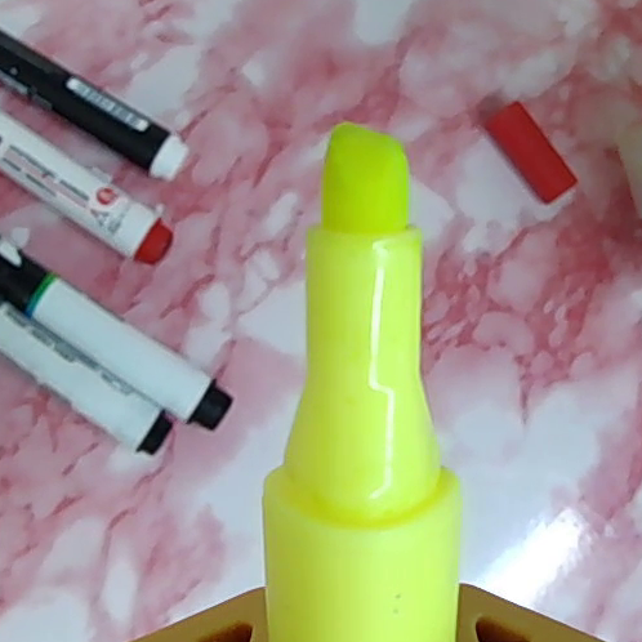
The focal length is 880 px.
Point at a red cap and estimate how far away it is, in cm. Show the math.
Position in the image: (517, 134)
Endpoints: (499, 110), (561, 195)
Apparent span = √((561 − 499)² + (195 − 110)²) = 105 px
True span ≈ 3.9 cm
Distance = focal length × true span / apparent span = 880 × 3.9 / 105 = 32.7 cm
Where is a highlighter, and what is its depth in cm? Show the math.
Position in the image: (362, 509)
Endpoints: (264, 486), (458, 486)
Apparent span = 458 − 264 = 194 px
True span ≈ 1.4 cm
Distance = focal length × true span / apparent span = 880 × 1.4 / 194 = 6.4 cm
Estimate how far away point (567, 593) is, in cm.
27.3
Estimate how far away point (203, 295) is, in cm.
27.2
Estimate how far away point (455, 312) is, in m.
0.296
